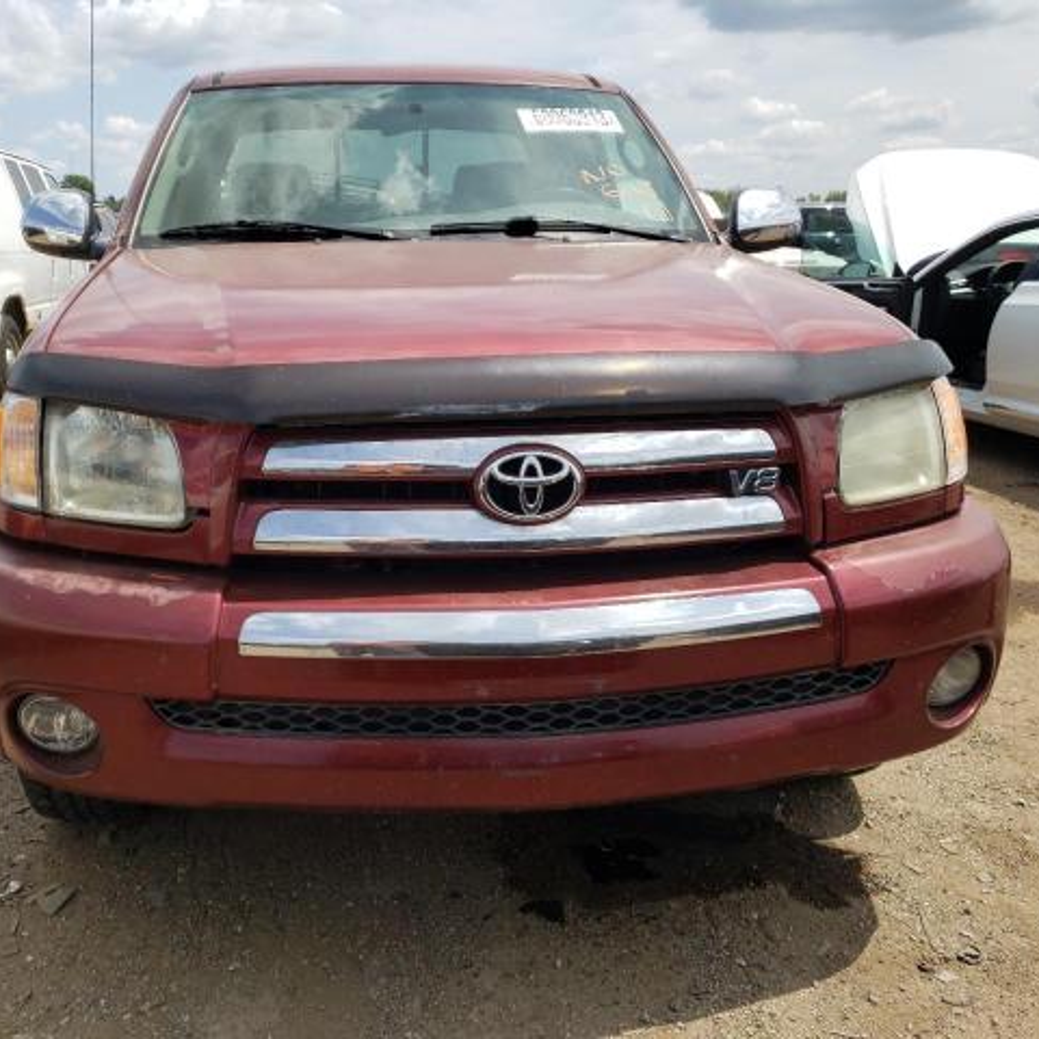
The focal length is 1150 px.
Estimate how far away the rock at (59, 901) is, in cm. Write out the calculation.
Edge pixels: (39, 911), (74, 885)
Real size ≈ 9.3 cm
Size in the image = sqrt((74 - 39)^2 + (911 - 885)^2) = 44 px
Depth = focal length * real size / size in the image = 1150 * 9.3 / 44 = 243.1 cm
